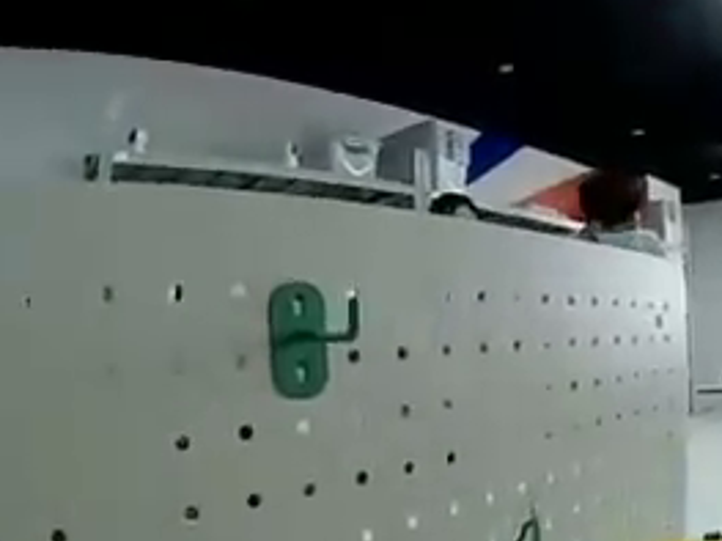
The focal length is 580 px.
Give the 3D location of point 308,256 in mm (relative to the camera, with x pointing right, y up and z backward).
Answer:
(-21, 6, -234)

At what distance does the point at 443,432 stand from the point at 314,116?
304.0 centimetres

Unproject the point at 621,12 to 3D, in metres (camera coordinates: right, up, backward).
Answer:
(1.280, 1.461, -2.708)

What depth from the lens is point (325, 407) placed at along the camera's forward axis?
230mm

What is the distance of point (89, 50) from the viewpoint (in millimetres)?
2509

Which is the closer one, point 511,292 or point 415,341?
point 415,341

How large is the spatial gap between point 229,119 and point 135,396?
9.410 ft

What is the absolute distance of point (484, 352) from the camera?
283 millimetres

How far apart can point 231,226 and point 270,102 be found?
295.9cm

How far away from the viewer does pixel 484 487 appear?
10.72 inches

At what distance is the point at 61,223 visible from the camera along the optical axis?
180 millimetres

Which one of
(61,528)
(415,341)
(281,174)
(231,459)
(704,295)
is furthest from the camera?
(704,295)

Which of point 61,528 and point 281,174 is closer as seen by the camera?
point 61,528

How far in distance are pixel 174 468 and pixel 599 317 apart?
27.2 centimetres

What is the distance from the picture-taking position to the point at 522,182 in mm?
4270

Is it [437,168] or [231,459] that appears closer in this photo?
[231,459]

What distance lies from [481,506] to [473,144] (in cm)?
400.7

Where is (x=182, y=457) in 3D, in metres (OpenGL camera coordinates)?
(-0.066, -0.062, -0.194)

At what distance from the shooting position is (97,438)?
7.01 inches

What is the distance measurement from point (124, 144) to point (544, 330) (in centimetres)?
209.5

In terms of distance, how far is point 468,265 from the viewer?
0.28 m

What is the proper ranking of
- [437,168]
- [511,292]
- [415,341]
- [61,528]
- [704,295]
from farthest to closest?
[704,295], [437,168], [511,292], [415,341], [61,528]

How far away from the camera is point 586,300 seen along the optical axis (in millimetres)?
341
